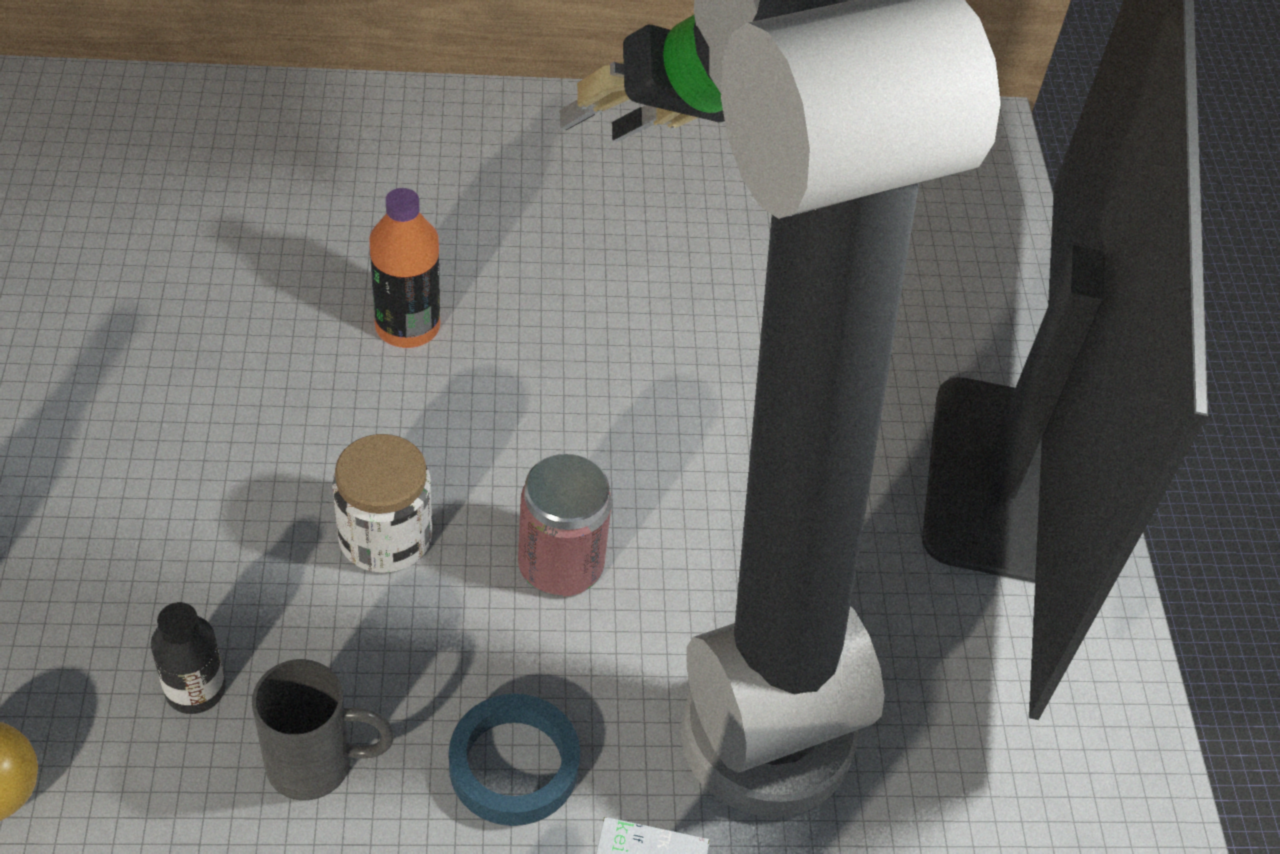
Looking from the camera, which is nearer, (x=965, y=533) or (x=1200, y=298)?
(x=1200, y=298)

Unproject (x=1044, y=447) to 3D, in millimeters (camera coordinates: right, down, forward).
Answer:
(350, 18, 1444)

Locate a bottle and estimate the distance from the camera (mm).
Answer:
[187, 659], 1281 mm

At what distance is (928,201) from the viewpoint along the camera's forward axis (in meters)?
1.781

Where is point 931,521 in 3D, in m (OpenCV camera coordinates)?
(0.263, 0.085, 1.506)

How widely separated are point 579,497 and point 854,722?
11.24 inches

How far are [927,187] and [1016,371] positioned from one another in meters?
0.262

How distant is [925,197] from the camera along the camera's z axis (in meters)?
1.785

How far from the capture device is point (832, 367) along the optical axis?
1.016 metres

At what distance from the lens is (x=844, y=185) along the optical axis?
0.900 metres

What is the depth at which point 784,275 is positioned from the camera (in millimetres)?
989

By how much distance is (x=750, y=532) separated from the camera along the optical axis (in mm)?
1155

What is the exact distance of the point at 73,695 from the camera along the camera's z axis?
1341mm

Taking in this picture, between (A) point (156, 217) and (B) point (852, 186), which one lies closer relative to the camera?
(B) point (852, 186)

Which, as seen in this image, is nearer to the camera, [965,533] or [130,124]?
[965,533]

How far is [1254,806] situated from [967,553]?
2.936ft

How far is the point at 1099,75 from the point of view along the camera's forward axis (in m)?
1.537

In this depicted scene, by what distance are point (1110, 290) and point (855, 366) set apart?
374 millimetres
